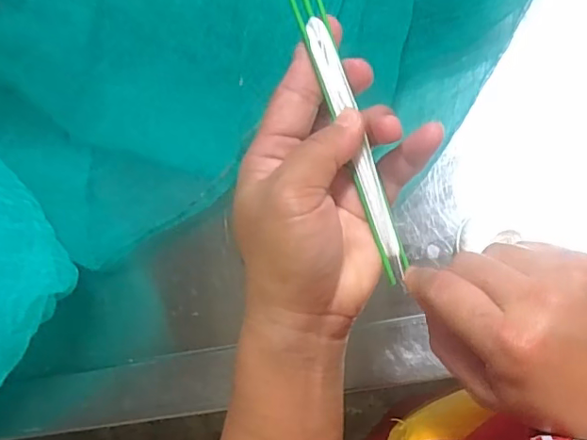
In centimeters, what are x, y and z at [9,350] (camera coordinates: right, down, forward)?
(-21.6, 10.8, 46.0)

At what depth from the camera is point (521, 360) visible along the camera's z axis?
7.32 inches

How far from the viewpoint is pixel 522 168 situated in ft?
1.396

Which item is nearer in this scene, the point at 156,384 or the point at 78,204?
the point at 156,384

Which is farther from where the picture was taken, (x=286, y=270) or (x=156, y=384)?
(x=156, y=384)

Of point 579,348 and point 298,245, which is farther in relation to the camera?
point 298,245

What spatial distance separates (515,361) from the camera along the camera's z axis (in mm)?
187

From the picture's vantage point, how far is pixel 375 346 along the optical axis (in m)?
0.411

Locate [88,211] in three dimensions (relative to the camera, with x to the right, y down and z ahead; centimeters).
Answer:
(-18.1, -0.1, 55.1)

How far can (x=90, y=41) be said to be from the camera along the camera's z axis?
546mm

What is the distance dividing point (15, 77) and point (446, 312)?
1.611ft

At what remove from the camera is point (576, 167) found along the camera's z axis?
0.411 meters

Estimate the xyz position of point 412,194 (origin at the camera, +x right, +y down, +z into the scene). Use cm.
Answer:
(10.4, -2.1, 45.0)

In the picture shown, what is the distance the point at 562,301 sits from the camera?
0.190 m

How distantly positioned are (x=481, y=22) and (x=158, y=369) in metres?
0.395

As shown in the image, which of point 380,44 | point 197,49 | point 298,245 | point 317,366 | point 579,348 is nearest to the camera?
point 579,348

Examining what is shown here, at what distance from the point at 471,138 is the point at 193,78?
246mm

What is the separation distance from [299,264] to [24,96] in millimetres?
426

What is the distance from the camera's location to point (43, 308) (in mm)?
486

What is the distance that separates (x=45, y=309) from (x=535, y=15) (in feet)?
1.595

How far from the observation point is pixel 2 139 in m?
0.596

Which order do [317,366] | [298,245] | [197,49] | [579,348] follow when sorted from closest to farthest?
[579,348], [298,245], [317,366], [197,49]

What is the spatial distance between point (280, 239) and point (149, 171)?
1.062 feet
